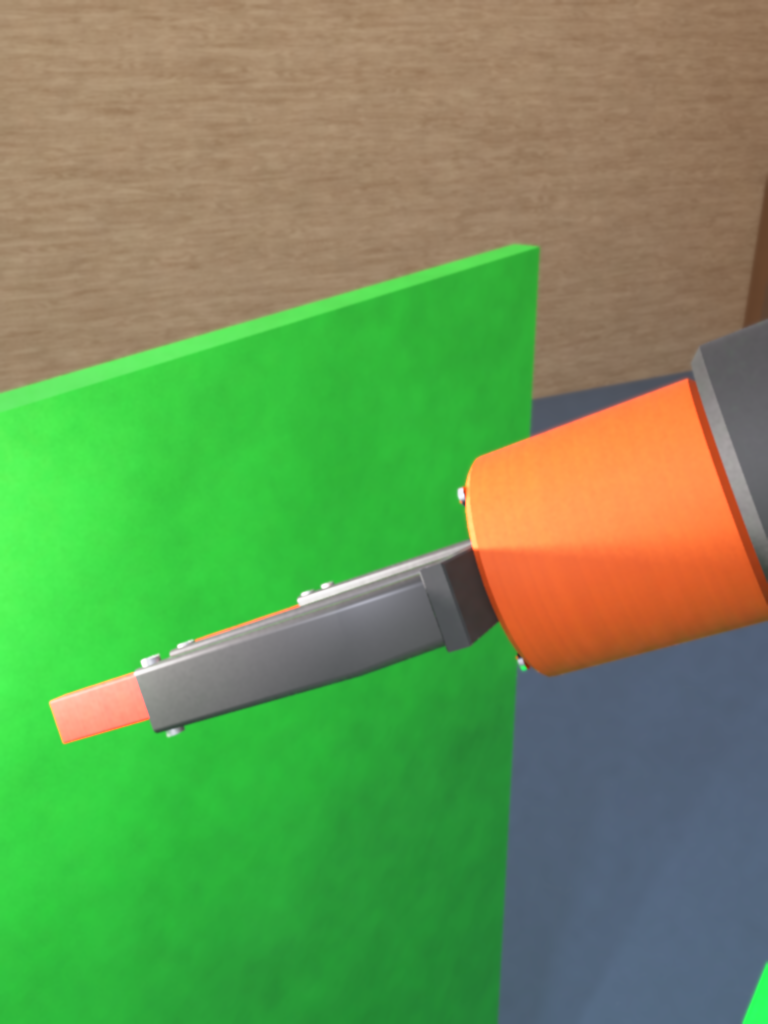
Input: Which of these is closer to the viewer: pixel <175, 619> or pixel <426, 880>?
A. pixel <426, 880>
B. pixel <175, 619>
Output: B
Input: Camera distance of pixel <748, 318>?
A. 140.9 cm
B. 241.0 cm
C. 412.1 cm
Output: C
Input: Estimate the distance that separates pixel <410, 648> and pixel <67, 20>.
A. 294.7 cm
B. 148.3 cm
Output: A
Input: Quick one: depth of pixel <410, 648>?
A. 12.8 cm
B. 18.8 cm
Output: B
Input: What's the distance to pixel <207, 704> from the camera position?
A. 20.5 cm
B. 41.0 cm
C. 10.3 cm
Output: A
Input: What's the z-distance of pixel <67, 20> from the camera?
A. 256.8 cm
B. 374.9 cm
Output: A
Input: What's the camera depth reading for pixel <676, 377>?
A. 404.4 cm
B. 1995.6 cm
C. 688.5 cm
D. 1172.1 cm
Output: A
